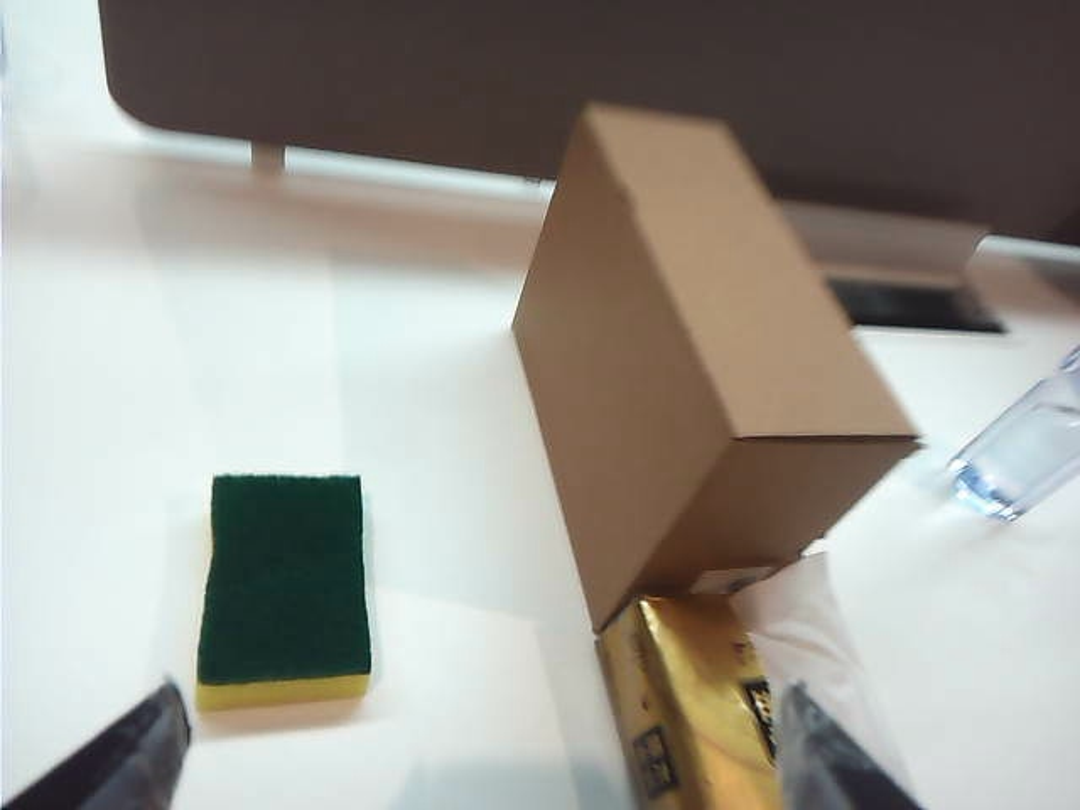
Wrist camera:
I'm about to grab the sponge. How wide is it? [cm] About 6.9 cm
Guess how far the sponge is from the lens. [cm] About 34.6 cm
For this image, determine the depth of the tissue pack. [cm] About 33.2 cm
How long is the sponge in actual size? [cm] About 10.6 cm
